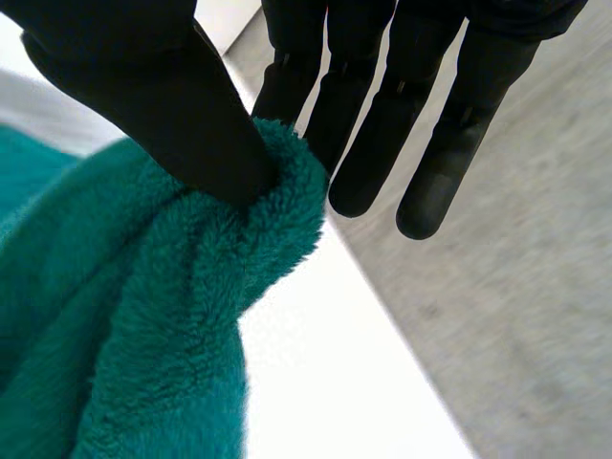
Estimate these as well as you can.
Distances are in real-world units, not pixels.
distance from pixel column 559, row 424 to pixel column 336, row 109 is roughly 66.3 cm
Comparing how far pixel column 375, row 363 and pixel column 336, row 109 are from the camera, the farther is pixel column 375, row 363.
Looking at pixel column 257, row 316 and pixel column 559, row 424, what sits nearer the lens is pixel column 257, row 316.
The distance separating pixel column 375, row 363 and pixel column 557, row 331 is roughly 28.0 cm.
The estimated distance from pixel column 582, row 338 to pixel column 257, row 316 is 48.1 cm.
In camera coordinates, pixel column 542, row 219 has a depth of 58.0 cm.
